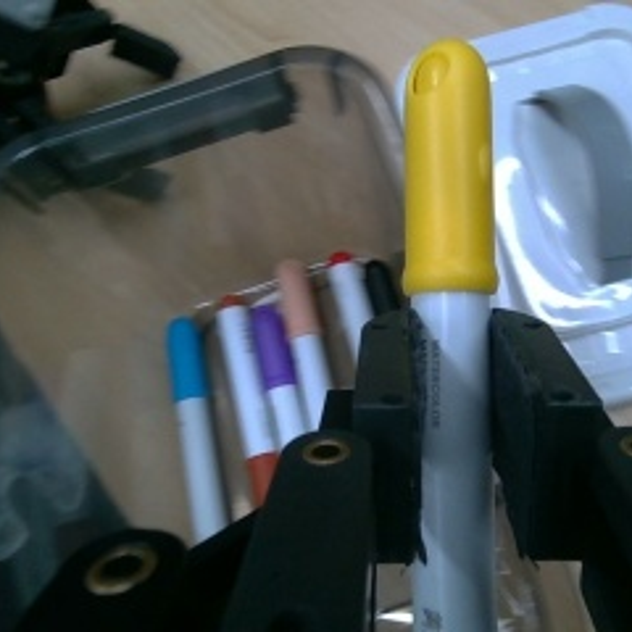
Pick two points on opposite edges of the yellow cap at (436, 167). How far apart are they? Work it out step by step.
Physical size ≈ 1.7 cm
Edge pixels: (406, 167), (491, 167)
Size in the image = 491 − 406 = 85 px
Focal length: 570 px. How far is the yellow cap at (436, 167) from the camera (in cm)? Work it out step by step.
Distance from the camera = focal length × physical size ÷ size in the image = 570 × 1.7 ÷ 85 = 11.4 cm
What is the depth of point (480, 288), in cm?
10.6
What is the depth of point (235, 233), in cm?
28.7
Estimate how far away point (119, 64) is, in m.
0.397
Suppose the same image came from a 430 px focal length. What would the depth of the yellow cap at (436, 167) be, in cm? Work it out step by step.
Distance from the camera = focal length × physical size ÷ size in the image = 430 × 1.7 ÷ 85 = 8.6 cm
